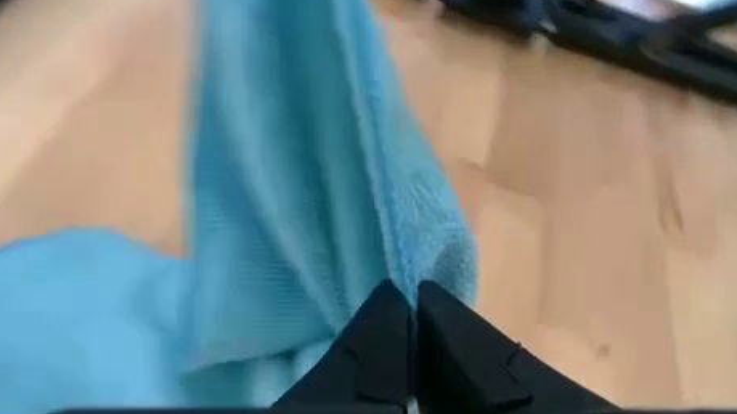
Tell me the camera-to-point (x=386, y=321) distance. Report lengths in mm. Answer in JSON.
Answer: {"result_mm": 83}
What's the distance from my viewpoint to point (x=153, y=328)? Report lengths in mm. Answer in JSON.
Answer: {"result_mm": 264}
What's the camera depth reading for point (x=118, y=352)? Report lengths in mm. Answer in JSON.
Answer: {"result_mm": 254}
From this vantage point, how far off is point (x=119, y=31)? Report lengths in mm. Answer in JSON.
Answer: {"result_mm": 388}
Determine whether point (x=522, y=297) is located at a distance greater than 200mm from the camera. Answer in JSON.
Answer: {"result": true}
